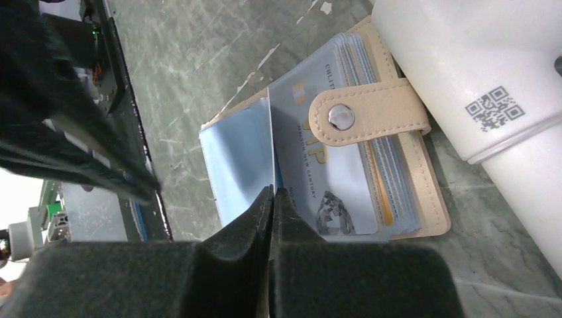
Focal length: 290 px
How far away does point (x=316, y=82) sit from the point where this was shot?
~0.142 m
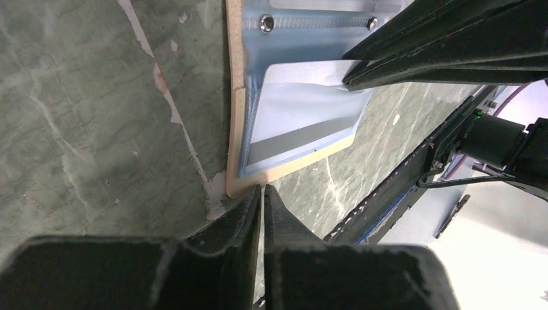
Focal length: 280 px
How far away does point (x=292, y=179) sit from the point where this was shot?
~0.173 m
